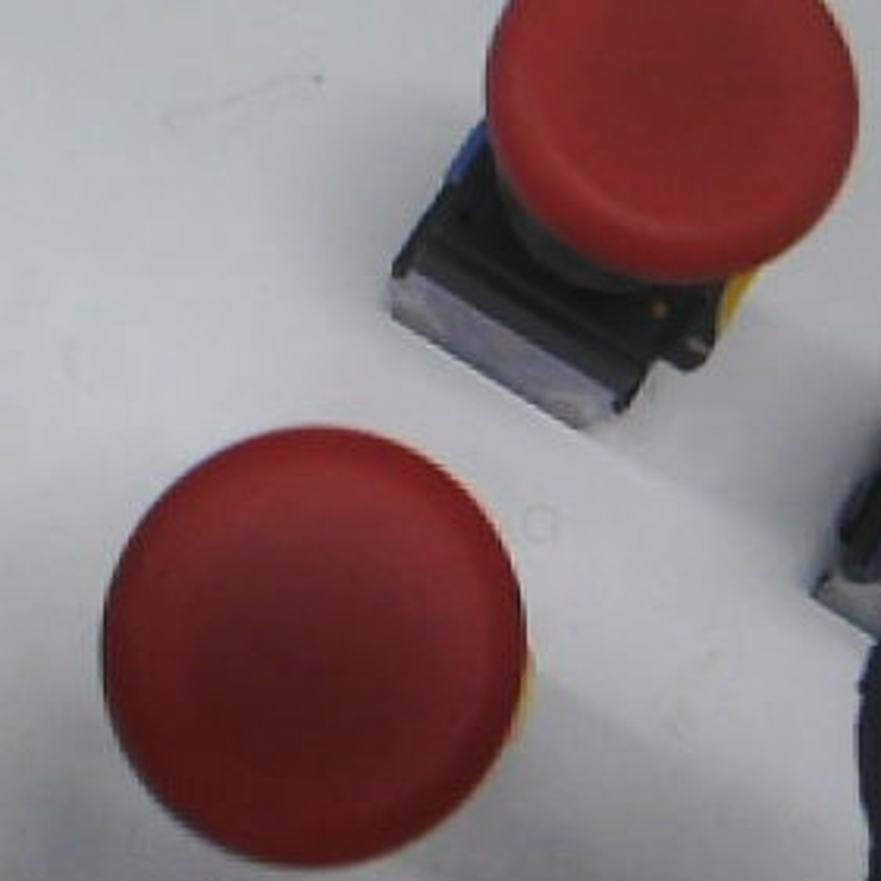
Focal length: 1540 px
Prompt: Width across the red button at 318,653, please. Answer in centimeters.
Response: Best guess: 3.8 cm.

